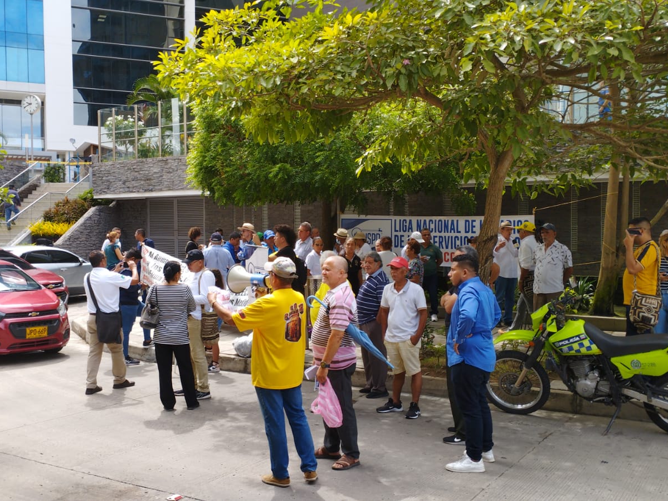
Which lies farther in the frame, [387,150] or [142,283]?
[142,283]

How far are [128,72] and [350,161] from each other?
132 feet

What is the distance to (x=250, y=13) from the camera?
9.26 m

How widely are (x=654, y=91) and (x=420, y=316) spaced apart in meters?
4.60

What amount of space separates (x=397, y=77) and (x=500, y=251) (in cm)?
493

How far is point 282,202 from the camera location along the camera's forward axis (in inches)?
652

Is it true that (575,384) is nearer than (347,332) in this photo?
No

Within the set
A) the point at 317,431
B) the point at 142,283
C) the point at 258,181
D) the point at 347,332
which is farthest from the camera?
the point at 258,181

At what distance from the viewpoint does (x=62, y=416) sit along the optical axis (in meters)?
7.67

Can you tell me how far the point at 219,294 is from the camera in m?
5.80

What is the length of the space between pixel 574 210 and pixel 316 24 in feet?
35.8

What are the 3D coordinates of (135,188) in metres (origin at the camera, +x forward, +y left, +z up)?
(24.30, 6.91, 2.17)

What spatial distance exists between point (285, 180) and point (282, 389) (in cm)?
1002

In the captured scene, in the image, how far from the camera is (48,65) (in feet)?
157

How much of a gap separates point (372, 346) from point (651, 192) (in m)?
13.0

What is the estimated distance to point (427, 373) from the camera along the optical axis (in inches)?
349

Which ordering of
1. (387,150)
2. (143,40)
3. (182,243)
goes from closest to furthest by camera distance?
(387,150), (182,243), (143,40)

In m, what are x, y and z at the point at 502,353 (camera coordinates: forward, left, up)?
(7.52, -1.77, -1.08)

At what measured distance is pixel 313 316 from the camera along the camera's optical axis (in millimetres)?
6920

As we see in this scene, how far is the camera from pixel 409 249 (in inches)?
356

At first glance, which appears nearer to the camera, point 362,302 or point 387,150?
point 362,302

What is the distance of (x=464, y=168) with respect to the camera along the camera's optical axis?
11.2m

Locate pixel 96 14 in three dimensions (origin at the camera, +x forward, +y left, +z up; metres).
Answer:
(48.62, 16.58, 16.51)
